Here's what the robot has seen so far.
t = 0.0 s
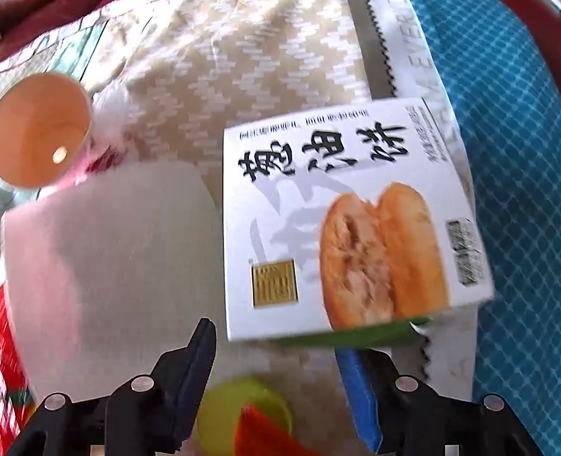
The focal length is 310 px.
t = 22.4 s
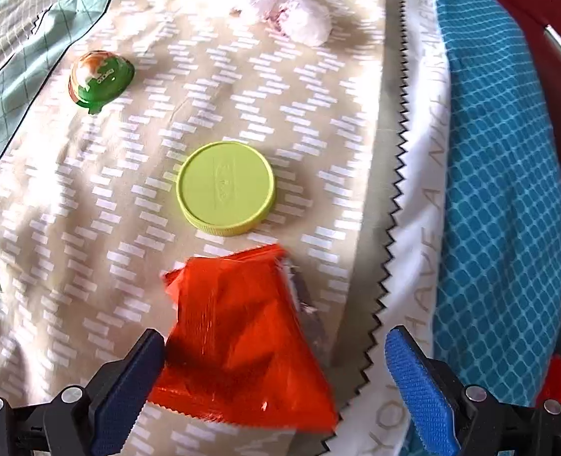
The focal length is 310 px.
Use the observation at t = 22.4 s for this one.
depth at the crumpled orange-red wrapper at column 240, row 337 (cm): 10.8
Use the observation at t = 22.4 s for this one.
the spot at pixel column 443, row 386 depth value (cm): 7.1
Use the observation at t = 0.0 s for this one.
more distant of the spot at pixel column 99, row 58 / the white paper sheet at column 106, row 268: spot at pixel column 99, row 58
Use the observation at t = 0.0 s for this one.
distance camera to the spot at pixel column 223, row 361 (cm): 15.9
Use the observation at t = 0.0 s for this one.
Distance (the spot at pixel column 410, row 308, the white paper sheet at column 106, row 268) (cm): 13.6
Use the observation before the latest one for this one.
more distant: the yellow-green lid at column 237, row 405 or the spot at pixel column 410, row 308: yellow-green lid at column 237, row 405
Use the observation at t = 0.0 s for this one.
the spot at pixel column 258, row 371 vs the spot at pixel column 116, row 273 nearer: spot at pixel column 116, row 273
